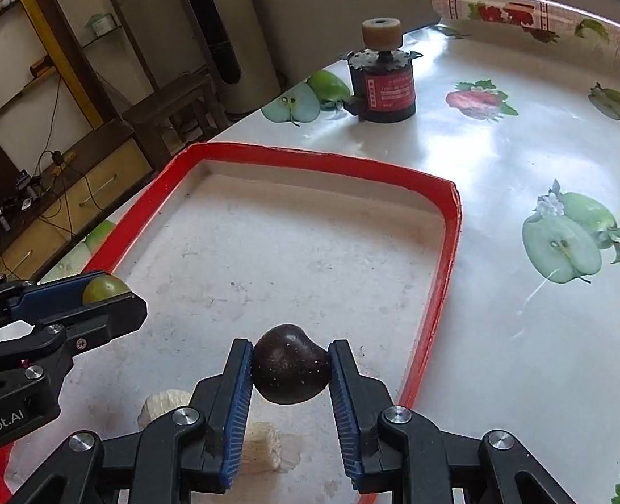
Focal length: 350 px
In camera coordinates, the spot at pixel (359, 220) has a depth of 9 inches.
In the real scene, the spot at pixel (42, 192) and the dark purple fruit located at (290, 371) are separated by 73 inches, point to point.
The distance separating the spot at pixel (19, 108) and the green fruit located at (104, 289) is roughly 77 inches.
